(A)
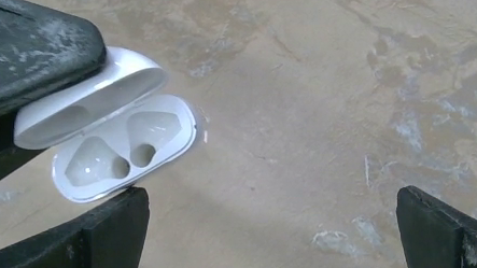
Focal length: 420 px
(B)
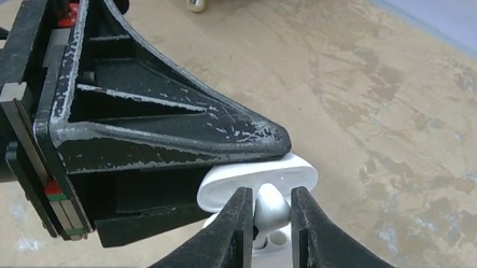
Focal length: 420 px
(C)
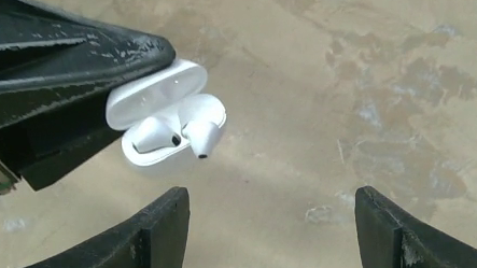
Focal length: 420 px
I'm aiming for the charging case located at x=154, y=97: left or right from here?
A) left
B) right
A) left

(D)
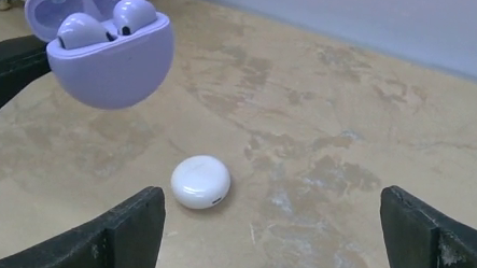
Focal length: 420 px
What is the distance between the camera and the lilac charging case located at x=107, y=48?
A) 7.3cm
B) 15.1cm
B) 15.1cm

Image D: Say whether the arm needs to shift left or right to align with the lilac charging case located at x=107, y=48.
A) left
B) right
A) left

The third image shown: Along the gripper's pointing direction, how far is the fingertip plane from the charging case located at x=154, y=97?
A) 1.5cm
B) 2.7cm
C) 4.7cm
C) 4.7cm

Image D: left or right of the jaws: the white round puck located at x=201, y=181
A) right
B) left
B) left

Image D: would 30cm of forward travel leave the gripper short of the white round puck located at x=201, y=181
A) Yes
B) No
B) No

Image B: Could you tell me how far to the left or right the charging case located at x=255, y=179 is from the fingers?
left 0.6cm

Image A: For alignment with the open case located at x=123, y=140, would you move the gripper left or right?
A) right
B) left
B) left

